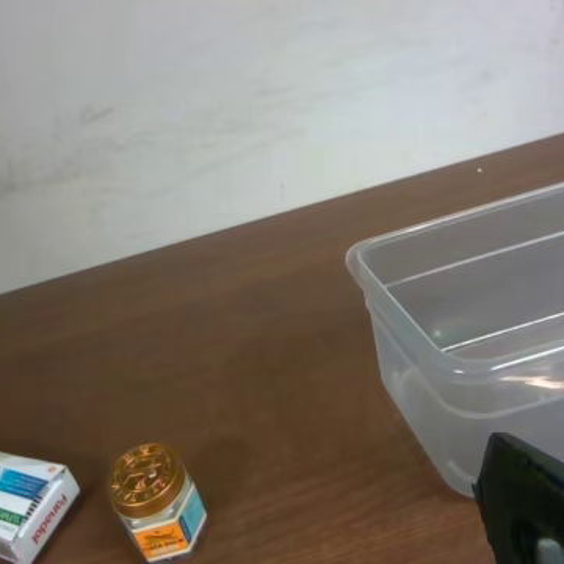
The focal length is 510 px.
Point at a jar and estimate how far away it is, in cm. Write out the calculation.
Location: (154, 494)
Opposite edges: (122, 522), (191, 482)
Size in the image = √((191 - 122)² + (522 - 482)²) = 80 px
Real size ≈ 3.9 cm
Depth = focal length · real size / size in the image = 510 · 3.9 / 80 = 24.9 cm
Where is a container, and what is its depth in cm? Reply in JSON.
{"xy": [552, 298], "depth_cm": 34.9}
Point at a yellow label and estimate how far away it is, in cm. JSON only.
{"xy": [162, 541], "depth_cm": 26.3}
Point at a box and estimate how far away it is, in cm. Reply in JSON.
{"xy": [33, 484], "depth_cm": 30.2}
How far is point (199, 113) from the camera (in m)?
0.57
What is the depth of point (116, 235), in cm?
61.5
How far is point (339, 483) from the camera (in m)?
0.29
